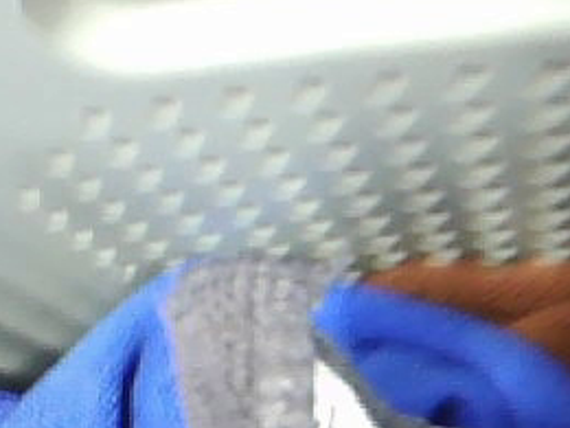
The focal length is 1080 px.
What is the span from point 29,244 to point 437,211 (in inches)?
2.87

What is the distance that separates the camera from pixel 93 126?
0.15 meters

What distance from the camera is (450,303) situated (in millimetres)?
201

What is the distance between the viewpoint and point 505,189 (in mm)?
173

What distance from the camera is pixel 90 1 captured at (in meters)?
0.14

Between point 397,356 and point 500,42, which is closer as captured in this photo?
point 500,42

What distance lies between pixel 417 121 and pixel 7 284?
0.301 feet

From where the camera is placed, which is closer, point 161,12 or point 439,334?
point 161,12

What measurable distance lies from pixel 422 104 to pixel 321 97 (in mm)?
14

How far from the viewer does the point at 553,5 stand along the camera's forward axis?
12.7cm

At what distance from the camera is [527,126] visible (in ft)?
0.50

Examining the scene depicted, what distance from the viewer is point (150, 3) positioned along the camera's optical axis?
0.14 metres

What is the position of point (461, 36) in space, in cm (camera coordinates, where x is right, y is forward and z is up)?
(2.1, 13.1, 2.1)

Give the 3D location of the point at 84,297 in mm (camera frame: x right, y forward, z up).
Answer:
(-40, 213, -17)

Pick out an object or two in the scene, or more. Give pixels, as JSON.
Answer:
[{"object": "greyish-lavender towel", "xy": [248, 393]}]

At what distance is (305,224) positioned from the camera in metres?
0.19

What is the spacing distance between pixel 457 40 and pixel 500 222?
0.06 metres

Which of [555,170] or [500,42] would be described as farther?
[555,170]
